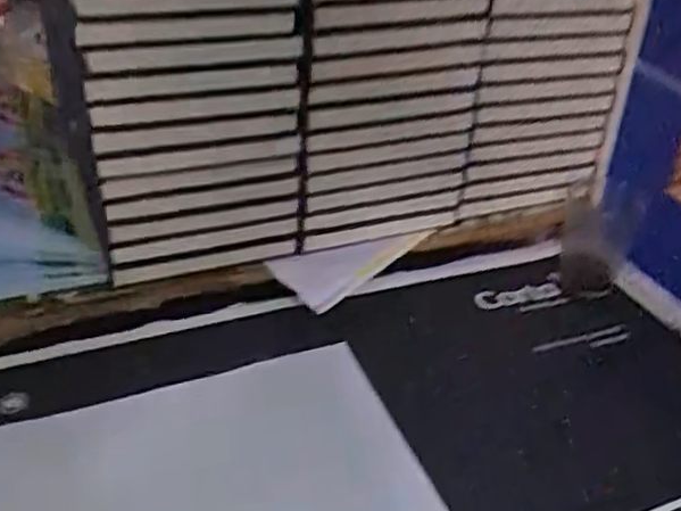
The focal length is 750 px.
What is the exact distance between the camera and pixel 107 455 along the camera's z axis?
507mm

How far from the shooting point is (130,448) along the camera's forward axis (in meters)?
0.507

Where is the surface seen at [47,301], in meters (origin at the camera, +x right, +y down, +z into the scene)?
(-0.224, 0.035, 0.583)

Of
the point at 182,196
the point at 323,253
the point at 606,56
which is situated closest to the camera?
the point at 182,196

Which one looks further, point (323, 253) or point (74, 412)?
point (323, 253)

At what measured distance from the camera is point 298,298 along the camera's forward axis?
0.645 m

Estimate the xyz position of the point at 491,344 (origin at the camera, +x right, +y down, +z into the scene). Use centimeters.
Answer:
(13.5, 7.9, 66.3)

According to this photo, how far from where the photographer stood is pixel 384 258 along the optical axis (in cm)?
68.8

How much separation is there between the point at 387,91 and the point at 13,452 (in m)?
0.387

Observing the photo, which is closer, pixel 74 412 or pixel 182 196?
pixel 74 412

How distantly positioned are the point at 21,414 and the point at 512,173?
0.484 metres

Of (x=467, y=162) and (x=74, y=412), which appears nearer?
(x=74, y=412)

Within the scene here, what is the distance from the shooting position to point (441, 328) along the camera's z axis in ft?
2.187

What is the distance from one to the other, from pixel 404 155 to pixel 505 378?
21.3 centimetres

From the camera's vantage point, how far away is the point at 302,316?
0.640 metres

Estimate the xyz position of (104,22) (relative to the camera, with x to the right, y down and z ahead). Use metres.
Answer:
(-0.162, -0.160, 0.516)

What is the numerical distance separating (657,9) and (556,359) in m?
0.346

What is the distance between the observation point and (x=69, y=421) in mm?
524

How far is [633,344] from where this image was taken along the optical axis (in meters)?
0.653

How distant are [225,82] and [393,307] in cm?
24.4

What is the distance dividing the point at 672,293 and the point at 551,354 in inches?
6.01

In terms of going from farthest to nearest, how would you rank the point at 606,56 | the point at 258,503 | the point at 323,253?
the point at 606,56, the point at 323,253, the point at 258,503

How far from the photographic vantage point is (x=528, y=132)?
72.8 cm
